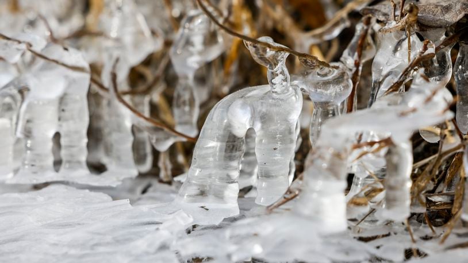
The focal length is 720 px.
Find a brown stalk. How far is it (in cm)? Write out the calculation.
Position in the image: (410, 68)
Opposite edges: (384, 95), (428, 40)
Apparent size = sqrt((428 - 384)**2 + (95 - 40)**2) = 70 px
True size ~ 4.0 cm
Distance = focal length * true size / apparent size = 720 * 4.0 / 70 = 41.1 cm
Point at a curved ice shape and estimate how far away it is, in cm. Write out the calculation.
Position in the image: (231, 138)
Opposite edges: (205, 221), (286, 54)
Apparent size = sqrt((286 - 205)**2 + (221 - 54)**2) = 186 px
True size ~ 11.0 cm
Distance = focal length * true size / apparent size = 720 * 11.0 / 186 = 42.6 cm
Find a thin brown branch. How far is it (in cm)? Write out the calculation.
Position in the image: (140, 114)
Opposite edges: (110, 73), (195, 140)
Apparent size = sqrt((195 - 110)**2 + (140 - 73)**2) = 108 px
True size ~ 7.7 cm
Distance = focal length * true size / apparent size = 720 * 7.7 / 108 = 51.3 cm
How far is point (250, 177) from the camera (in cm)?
48.1
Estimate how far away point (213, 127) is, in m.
0.427
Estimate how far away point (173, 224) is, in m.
0.407
